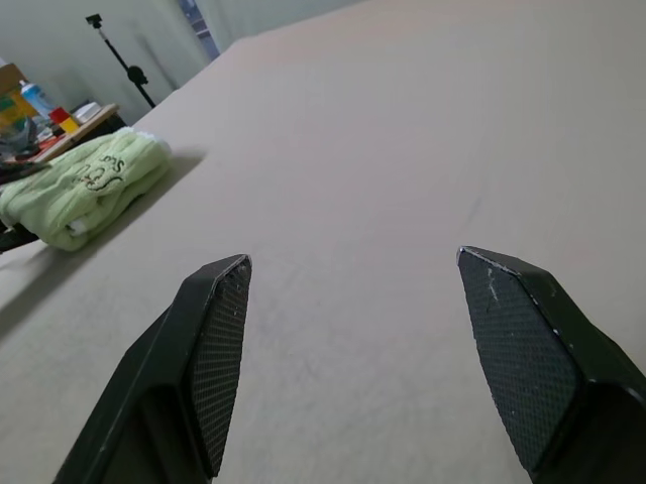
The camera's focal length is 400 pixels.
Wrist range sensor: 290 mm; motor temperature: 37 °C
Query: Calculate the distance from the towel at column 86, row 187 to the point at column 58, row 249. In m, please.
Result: 0.09 m
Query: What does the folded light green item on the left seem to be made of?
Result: Soft, fluffy fabric
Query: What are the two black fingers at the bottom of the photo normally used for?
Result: They are used to grip and hold objects.
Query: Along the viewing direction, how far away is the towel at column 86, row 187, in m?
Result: 0.38 m
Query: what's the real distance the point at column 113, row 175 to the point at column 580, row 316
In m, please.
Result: 0.42 m
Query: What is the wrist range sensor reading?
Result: The wrist range sensor reads 290 mm.
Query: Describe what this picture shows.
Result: Two black gripper fingers reach over a wide, pale surface, with a folded light green towel and some cluttered items off to the left.
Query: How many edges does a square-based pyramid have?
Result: Eight edges
